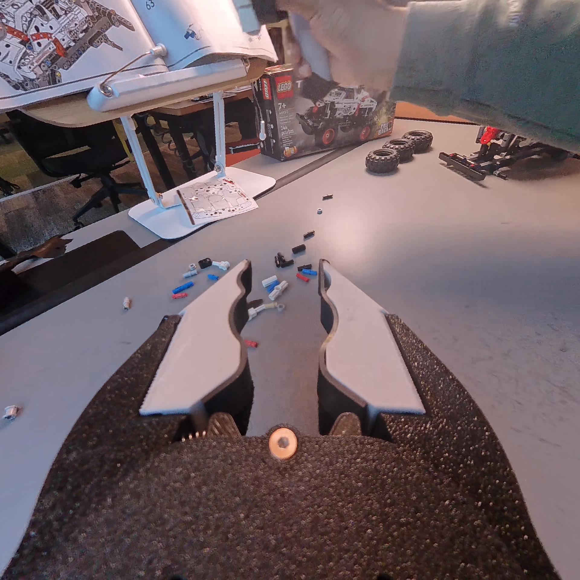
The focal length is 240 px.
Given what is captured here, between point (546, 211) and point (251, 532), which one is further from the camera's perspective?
point (546, 211)

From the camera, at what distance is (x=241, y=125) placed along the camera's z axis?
2.04 metres

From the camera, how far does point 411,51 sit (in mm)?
207

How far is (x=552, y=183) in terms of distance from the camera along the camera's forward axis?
1.114 feet

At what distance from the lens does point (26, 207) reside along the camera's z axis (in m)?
2.33

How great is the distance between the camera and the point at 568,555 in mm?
115

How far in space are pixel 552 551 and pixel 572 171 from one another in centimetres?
47.9

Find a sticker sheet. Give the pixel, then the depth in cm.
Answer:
[216,198], 40.1 cm

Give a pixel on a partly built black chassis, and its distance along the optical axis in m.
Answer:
(477, 160), 0.388 m

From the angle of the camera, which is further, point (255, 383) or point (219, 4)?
point (219, 4)

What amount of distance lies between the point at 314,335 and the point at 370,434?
14.7 cm

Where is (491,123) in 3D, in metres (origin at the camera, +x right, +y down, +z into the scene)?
(0.191, -0.158, 0.231)

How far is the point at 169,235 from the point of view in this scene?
1.140 ft

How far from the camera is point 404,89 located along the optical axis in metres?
0.23

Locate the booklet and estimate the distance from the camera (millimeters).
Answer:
(78, 37), 228 millimeters

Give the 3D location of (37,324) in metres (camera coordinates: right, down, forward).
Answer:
(-0.268, 0.036, 0.258)

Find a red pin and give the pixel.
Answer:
(251, 343)

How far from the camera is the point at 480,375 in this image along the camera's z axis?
0.576 feet

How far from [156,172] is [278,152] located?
2.60 metres

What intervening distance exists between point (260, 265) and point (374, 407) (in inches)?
9.45

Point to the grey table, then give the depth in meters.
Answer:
[408,282], 0.245 meters
